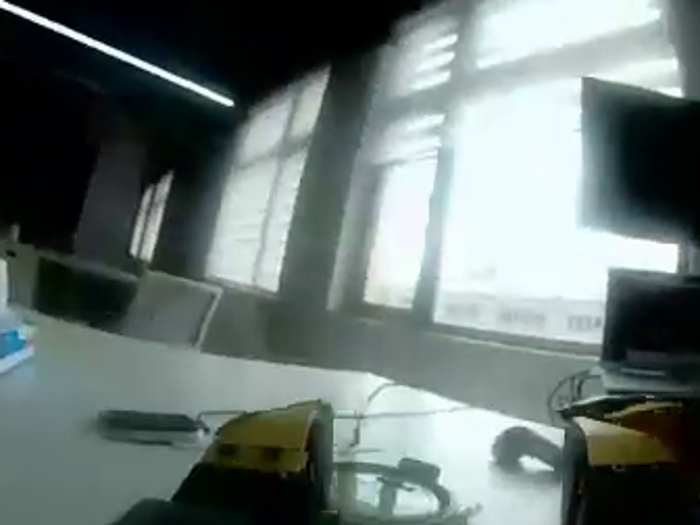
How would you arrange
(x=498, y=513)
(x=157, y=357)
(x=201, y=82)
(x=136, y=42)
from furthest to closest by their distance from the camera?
(x=201, y=82) > (x=136, y=42) > (x=157, y=357) > (x=498, y=513)

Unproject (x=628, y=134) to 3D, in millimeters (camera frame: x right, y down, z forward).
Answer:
(601, -277, 797)

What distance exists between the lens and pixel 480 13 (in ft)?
6.592

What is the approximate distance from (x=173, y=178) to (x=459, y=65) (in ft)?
13.597

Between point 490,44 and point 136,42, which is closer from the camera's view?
point 490,44

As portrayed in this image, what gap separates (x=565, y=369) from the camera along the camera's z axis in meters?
1.291

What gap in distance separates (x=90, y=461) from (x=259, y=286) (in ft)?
9.552

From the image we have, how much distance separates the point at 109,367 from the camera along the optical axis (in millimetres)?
642

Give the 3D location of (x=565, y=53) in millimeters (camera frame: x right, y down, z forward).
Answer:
(884, -882, 1545)

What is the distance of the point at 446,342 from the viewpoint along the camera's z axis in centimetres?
172.1

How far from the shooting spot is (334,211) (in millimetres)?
2572

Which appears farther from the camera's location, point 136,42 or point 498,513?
point 136,42

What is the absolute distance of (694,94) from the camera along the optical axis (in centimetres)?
103.9

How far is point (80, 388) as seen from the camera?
49.0cm

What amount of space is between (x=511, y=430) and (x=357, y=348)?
1573 millimetres

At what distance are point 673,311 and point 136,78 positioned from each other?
4703 mm

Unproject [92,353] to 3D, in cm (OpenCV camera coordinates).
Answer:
(-47.6, 17.1, 69.7)

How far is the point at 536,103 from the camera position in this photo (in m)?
1.652

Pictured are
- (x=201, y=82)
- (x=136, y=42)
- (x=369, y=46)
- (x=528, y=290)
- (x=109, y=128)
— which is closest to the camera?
(x=528, y=290)

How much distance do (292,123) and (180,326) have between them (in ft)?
7.429

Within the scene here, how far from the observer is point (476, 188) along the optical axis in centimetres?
184.2

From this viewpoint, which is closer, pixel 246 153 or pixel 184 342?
pixel 184 342

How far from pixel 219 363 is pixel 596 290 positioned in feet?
3.898
